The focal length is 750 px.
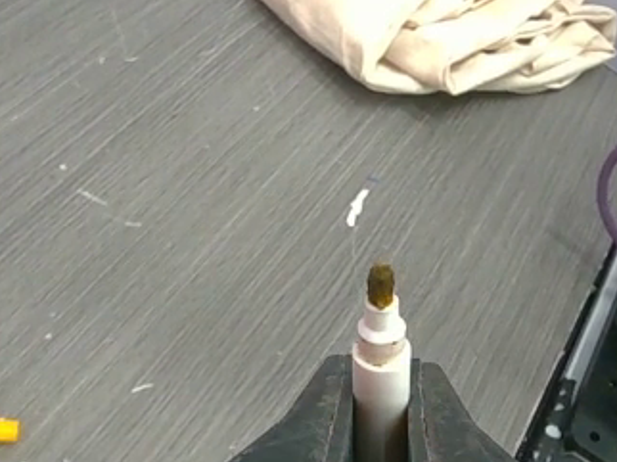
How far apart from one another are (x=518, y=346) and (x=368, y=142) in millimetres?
163

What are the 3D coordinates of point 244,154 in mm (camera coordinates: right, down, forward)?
(-37, -45, 462)

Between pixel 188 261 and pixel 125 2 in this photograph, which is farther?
pixel 125 2

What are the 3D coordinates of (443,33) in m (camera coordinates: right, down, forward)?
(0.092, -0.133, 0.513)

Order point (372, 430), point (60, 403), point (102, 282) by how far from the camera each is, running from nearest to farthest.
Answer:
point (372, 430)
point (60, 403)
point (102, 282)

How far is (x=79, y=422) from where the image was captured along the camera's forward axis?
0.346 metres

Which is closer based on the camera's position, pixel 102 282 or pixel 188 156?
pixel 102 282

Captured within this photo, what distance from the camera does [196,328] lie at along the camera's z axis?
38.7 cm

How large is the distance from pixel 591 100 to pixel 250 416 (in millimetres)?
382

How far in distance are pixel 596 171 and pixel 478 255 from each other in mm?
141

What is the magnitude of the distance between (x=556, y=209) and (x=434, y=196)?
9.1cm

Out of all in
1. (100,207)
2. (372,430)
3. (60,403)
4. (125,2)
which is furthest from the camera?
(125,2)

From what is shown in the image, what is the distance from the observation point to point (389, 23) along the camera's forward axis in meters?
0.500

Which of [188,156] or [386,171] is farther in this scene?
[386,171]

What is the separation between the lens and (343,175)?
1.547 ft

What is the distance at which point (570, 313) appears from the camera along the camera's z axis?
451mm

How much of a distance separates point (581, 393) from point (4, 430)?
295 mm

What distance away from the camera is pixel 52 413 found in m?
0.346

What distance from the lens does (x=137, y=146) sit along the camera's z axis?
0.447 meters

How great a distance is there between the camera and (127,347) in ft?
1.222

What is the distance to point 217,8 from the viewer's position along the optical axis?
0.532 metres

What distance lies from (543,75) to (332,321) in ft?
0.895

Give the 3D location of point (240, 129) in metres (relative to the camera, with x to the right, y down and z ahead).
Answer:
(-0.040, -0.061, 0.473)
